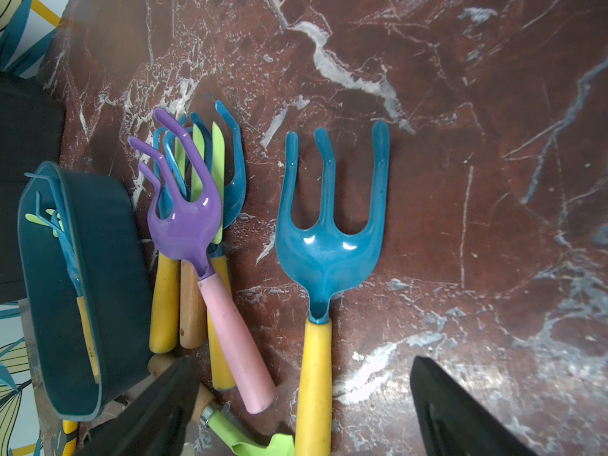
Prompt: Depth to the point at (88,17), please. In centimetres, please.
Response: 33.2 centimetres.

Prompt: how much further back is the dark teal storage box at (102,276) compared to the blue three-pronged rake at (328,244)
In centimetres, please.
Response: 7.8 centimetres.

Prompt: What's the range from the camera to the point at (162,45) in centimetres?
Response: 25.9 centimetres.

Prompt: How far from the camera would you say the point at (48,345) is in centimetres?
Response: 30.7 centimetres.

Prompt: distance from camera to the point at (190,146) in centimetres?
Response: 18.7 centimetres.

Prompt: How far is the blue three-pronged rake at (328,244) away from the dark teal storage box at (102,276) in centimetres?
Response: 22.5 centimetres.

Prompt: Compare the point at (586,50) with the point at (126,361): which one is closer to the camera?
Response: The point at (586,50).

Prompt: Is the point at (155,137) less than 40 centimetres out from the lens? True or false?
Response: True.

